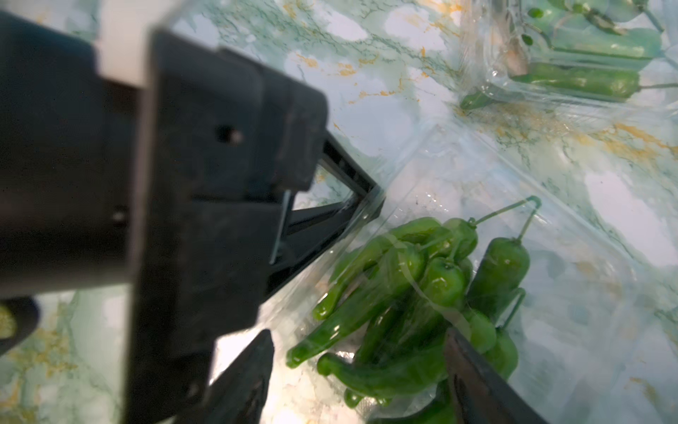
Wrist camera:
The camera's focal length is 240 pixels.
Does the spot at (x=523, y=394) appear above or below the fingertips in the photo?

Below

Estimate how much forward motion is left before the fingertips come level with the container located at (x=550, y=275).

About 78 mm

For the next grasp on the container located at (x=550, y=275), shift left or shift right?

Right

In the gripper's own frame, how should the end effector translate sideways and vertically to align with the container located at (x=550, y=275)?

148 mm right, then 35 mm down

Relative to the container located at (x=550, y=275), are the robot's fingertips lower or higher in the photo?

Lower

